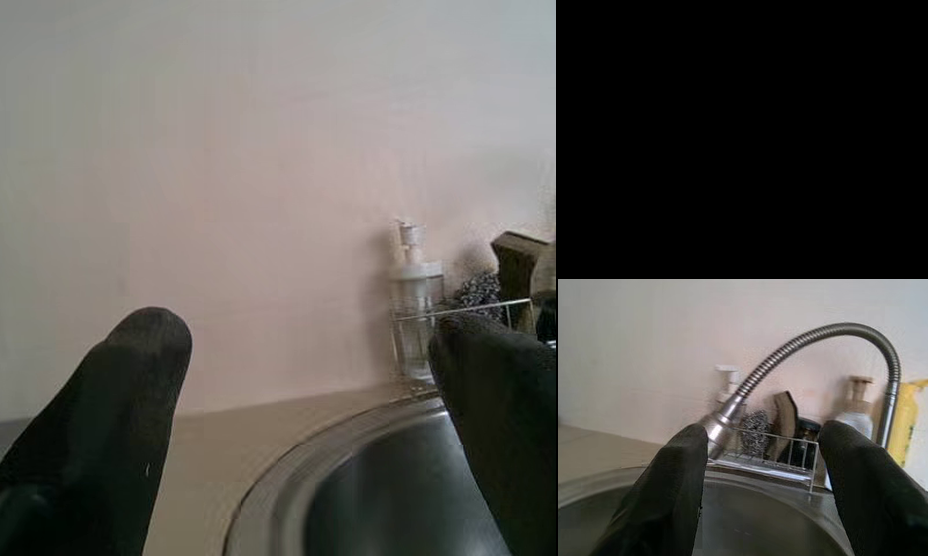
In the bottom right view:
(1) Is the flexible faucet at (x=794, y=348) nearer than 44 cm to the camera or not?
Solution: Yes.
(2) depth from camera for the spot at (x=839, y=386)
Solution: It's roughly 43.5 cm from the lens.
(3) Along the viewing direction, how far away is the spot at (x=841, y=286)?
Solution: The spot at (x=841, y=286) sits about 41.9 cm away.
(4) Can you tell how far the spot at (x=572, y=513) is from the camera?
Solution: Estimated at 32.7 cm.
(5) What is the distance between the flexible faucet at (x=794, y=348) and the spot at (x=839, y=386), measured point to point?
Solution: Roughly 20.2 cm in a straight line.
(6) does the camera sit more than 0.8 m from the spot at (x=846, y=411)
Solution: No.
